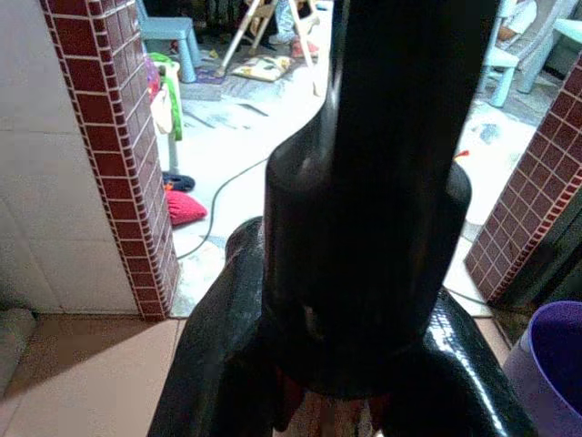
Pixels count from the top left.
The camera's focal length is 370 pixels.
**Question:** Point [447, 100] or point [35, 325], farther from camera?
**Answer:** point [35, 325]

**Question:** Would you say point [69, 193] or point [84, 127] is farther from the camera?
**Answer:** point [69, 193]

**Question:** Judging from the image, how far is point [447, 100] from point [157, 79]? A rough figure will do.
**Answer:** 104cm

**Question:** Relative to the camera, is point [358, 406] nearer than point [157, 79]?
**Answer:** yep

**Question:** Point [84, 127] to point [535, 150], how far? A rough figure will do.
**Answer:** 96cm

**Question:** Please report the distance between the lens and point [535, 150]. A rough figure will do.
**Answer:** 88cm

